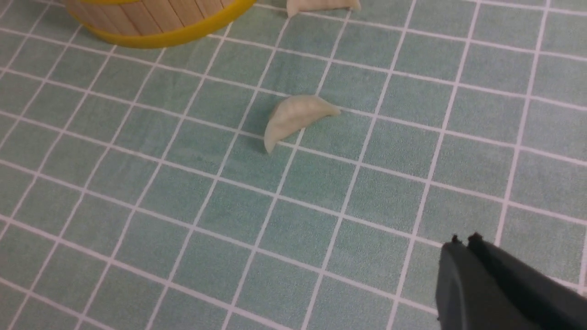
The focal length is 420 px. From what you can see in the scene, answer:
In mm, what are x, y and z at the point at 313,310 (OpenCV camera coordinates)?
(7, 88, 266)

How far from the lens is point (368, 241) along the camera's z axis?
0.277 meters

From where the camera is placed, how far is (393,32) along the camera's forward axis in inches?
13.45

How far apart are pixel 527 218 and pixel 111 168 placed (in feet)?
1.004

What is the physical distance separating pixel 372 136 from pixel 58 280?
25.3 centimetres

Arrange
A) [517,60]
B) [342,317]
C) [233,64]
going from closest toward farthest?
1. [342,317]
2. [517,60]
3. [233,64]

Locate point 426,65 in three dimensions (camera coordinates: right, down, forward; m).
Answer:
(0.096, -0.083, 0.324)

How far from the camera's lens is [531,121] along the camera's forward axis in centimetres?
29.1

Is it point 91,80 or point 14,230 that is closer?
point 14,230

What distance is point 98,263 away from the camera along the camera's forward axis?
11.95 inches

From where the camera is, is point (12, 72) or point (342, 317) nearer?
point (342, 317)

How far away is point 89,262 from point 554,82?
14.21 inches

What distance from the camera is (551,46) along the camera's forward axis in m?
0.312

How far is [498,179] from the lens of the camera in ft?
0.915

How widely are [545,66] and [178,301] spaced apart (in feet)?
1.019

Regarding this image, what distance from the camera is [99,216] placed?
319 mm

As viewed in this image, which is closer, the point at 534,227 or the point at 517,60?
the point at 534,227

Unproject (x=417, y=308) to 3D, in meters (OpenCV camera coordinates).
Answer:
(0.071, 0.084, 0.256)

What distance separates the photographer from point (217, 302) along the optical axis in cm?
27.8

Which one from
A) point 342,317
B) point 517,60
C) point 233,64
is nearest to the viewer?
point 342,317

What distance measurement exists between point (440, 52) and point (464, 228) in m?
0.142

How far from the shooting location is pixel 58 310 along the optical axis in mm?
294

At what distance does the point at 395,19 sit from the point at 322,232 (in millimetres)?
190
